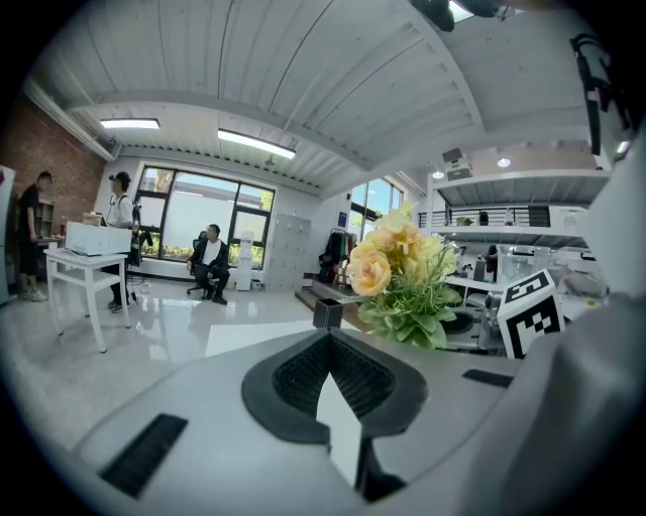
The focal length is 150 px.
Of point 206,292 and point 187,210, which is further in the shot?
point 187,210

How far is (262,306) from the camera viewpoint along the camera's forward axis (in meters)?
2.42

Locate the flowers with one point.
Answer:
[399,267]

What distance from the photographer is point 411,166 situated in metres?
2.07

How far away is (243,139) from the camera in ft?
5.41

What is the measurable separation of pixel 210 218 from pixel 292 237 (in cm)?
205.2

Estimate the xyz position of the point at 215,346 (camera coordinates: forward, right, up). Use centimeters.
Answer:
(35.4, -32.3, -26.9)

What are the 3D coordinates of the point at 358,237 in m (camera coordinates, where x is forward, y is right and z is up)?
(5.289, 1.200, 0.649)

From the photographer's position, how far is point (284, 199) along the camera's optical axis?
3698 mm

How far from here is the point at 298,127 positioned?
5.817 feet

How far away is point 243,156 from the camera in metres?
2.70

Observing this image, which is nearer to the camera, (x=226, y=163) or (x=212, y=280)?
(x=212, y=280)

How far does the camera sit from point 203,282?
205.6 cm

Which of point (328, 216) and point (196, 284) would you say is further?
point (328, 216)

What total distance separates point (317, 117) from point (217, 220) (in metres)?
3.07

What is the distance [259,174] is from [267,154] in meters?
0.71

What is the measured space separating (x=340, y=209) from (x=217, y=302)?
3.99 meters

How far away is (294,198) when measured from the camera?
12.557 feet
